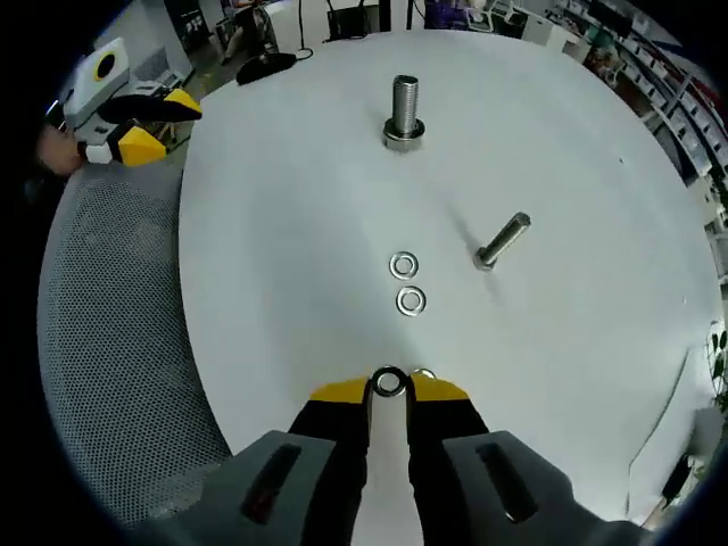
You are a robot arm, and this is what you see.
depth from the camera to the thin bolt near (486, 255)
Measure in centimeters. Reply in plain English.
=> The thin bolt near (486, 255) lies at roughly 15.3 cm from the camera.
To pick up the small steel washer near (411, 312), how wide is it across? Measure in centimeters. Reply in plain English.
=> For the small steel washer near (411, 312), the width is 1.9 cm.
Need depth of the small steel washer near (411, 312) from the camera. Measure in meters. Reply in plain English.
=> The small steel washer near (411, 312) is at a depth of 0.155 m.
